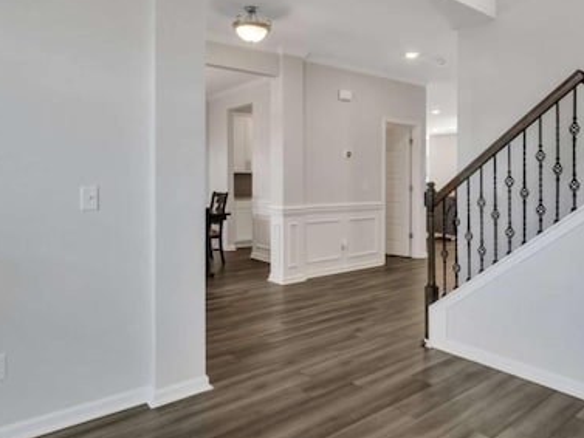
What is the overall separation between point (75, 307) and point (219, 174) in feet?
19.1

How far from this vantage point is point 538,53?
3.41 meters

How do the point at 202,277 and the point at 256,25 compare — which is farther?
the point at 256,25

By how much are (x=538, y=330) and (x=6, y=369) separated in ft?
8.89

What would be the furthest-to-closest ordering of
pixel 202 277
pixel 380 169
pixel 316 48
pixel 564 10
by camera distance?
1. pixel 380 169
2. pixel 316 48
3. pixel 564 10
4. pixel 202 277

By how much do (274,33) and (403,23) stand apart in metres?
1.31

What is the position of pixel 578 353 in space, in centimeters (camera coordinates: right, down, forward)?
(158, 74, 234)

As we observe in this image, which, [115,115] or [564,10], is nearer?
[115,115]

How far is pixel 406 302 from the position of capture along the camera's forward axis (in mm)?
4306

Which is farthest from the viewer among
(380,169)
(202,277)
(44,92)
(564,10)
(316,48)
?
(380,169)

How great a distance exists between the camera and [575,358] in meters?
2.36

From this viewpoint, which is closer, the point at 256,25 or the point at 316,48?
the point at 256,25

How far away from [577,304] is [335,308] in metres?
2.25

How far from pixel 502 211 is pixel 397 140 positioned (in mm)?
3334

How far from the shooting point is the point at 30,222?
232 centimetres

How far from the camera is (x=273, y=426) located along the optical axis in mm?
2301

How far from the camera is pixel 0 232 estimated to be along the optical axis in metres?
2.27

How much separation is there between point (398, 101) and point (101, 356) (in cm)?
515

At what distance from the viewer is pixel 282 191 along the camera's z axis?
5324 millimetres

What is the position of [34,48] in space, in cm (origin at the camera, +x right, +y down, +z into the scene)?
(-116, -80, 226)

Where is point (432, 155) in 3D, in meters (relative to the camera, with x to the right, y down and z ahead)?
(3.95, -1.78, 12.09)

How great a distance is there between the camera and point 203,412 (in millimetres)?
2496

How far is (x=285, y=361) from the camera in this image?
3070mm
